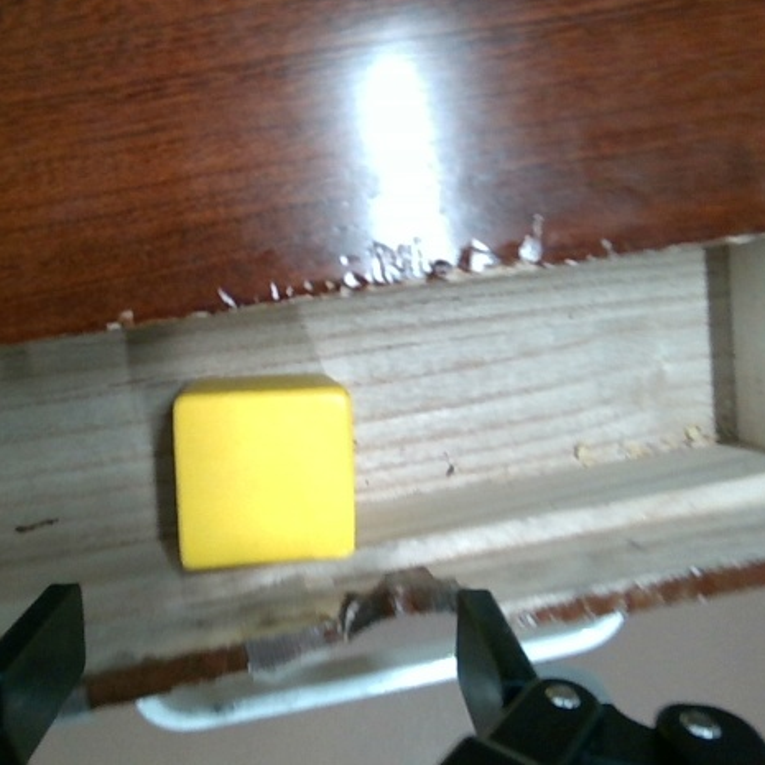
Q: From fingertips to the handle located at (397, 680), what's the distance (inches)?
A: 3 inches.
Q: Gripper pointing at the block located at (265, 472) with under 2 inches of offset from its axis?
A: Yep.
Q: Distance of the block located at (265, 472) from the lens (inches)?
A: 7 inches.
